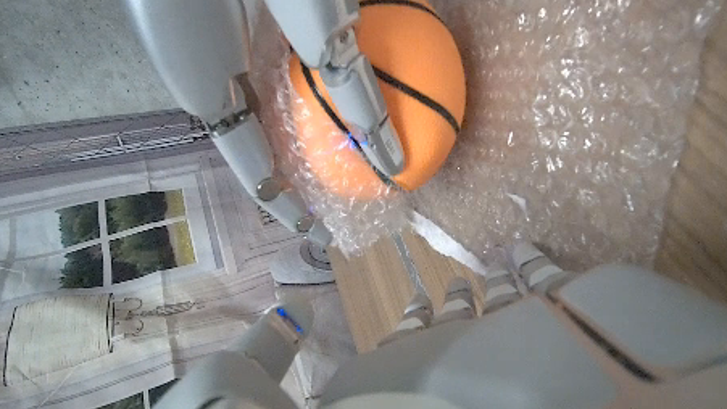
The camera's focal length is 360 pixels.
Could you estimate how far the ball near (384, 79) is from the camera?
~0.178 meters.
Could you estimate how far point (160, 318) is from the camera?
~0.540 meters.
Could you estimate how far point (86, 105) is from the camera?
~0.844 meters.
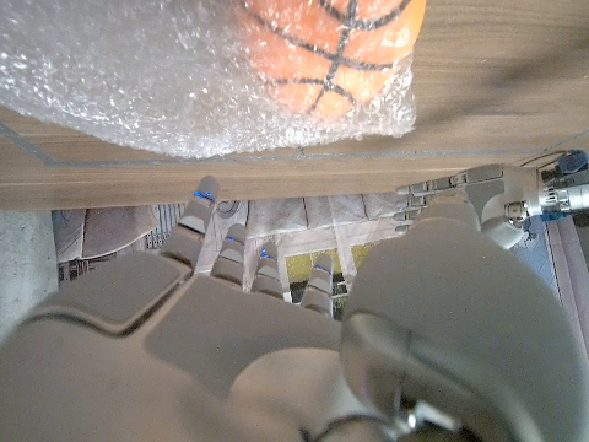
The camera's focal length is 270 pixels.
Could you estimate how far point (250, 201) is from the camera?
~0.781 meters.
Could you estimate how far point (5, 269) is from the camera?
~0.559 meters.
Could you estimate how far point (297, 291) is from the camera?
~0.738 meters.
